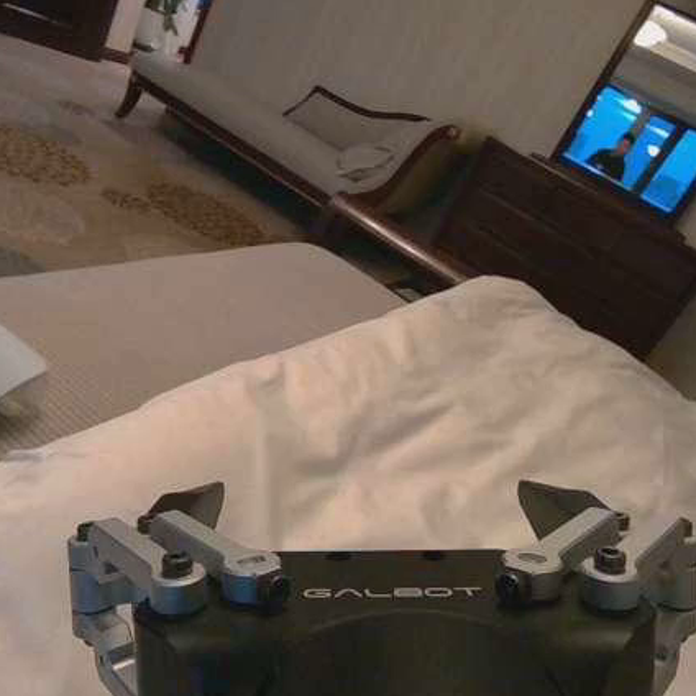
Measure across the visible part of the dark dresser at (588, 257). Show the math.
Physical size ≈ 110.9 cm
Endpoints: (460, 190), (682, 307)
Size in the image = √((682 − 460)² + (307 − 190)²) = 251 px
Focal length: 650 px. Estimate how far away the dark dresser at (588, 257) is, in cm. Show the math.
Depth = focal length × physical size / size in the image = 650 × 110.9 / 251 = 287.2 cm
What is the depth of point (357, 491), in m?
0.600
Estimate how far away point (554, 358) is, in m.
1.243
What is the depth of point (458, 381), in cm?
89.7
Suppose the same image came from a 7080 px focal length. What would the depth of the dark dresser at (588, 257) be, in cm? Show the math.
Depth = focal length × physical size / size in the image = 7080 × 110.9 / 251 = 3128.2 cm
